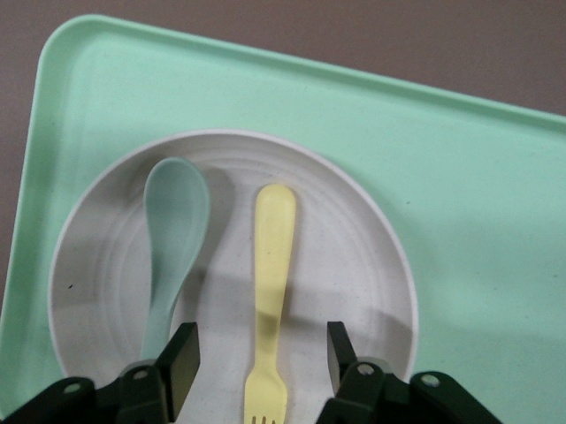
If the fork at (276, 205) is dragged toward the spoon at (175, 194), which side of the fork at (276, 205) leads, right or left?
left
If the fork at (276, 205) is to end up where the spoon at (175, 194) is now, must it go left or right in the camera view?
left
